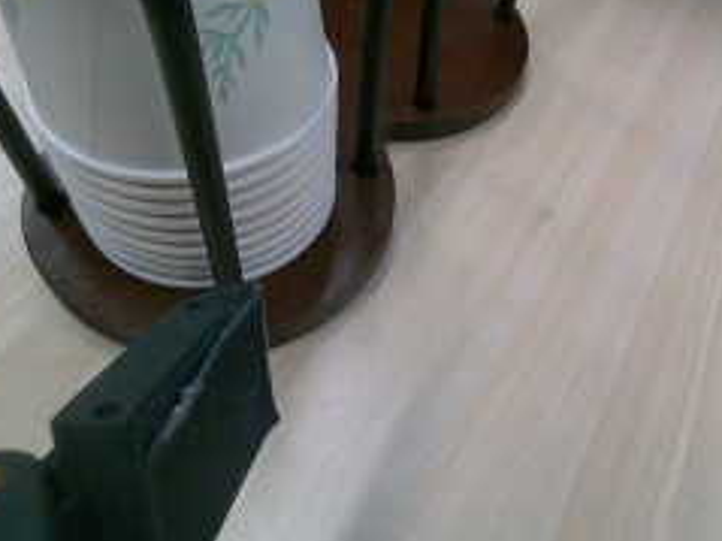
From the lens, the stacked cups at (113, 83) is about 5.1 inches away.
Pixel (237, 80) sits 5.3 inches from the camera.
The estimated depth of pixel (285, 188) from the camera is 6.5 inches.
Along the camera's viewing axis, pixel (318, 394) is 7.1 inches out.
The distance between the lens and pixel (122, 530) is 2.7 inches.
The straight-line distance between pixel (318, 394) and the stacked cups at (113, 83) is 3.6 inches.
